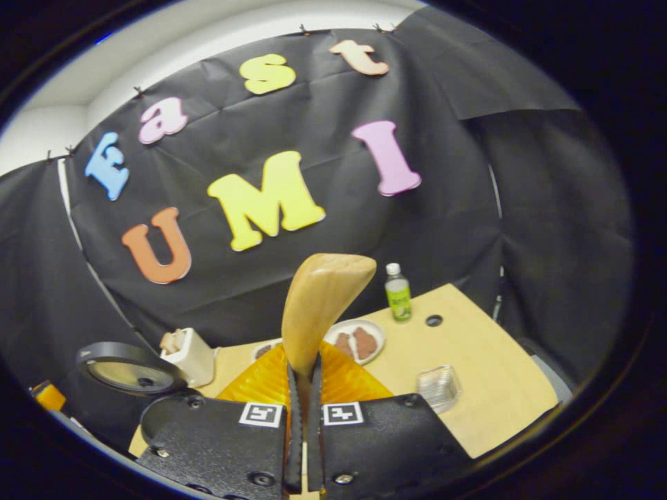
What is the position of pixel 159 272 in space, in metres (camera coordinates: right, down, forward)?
(-0.674, 0.099, 0.670)

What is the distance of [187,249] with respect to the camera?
69.3 centimetres

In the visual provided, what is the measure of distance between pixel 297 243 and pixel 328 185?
0.254m

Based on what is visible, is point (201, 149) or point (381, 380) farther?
point (201, 149)

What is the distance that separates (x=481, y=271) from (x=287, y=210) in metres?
0.915

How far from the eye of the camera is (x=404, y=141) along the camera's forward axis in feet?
2.321

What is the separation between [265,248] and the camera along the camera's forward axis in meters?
0.753

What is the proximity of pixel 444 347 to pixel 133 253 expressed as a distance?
3.678ft

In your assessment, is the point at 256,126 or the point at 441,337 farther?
the point at 256,126

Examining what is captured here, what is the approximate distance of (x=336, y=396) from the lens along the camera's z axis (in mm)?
77

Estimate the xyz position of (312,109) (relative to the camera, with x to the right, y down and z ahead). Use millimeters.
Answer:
(-52, -575, 648)

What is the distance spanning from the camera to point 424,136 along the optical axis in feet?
2.324

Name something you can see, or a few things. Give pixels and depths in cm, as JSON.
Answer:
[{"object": "plate", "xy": [358, 340], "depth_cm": 60.5}, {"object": "chopstick holder", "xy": [191, 355], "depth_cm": 49.4}, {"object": "wooden spoon", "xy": [318, 305], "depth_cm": 9.3}]

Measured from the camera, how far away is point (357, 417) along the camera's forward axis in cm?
5.6

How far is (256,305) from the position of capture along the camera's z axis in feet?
2.580

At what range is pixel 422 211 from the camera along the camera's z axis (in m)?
0.783

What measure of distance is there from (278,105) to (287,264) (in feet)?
2.215

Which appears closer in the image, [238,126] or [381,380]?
[381,380]
